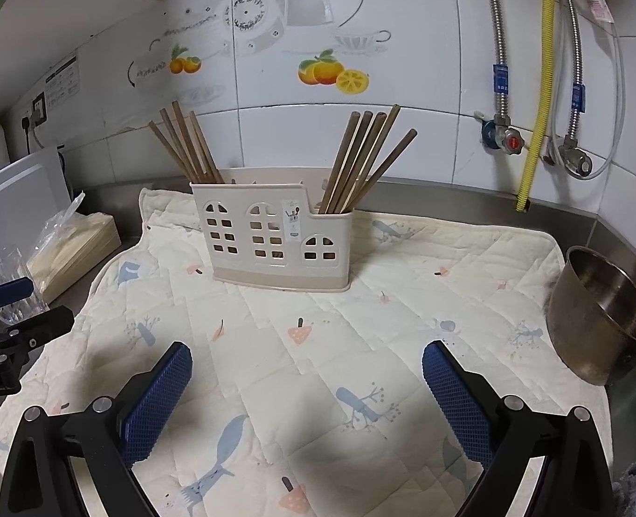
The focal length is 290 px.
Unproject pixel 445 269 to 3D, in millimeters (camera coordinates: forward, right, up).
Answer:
(394, 189, -16)

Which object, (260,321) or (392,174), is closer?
(260,321)

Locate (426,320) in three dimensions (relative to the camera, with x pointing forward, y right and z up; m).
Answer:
(0.316, 0.129, -0.073)

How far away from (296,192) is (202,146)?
16.4 cm

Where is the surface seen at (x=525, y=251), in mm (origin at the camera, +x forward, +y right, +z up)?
(371, 331, 12)

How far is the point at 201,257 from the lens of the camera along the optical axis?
1.419 ft

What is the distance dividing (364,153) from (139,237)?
0.515m

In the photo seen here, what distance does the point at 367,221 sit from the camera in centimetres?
41.7

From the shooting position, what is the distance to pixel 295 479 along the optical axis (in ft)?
0.559

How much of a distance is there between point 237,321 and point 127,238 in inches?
16.04

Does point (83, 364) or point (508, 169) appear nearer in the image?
point (83, 364)

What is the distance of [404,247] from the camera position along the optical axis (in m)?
0.416

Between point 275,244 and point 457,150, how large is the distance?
0.296m

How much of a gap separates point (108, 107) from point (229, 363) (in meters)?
0.557

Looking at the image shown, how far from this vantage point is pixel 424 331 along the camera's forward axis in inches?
11.87

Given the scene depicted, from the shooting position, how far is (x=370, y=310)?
0.337m

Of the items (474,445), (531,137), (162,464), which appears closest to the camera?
(474,445)

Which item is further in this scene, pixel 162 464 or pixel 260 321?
pixel 260 321

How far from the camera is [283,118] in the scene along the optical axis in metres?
0.394

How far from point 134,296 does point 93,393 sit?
16.6cm

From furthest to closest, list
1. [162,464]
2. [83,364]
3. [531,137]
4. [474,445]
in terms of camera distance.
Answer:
1. [531,137]
2. [83,364]
3. [162,464]
4. [474,445]

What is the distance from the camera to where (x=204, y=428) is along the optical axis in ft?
0.671

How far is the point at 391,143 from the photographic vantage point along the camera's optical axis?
38.5cm
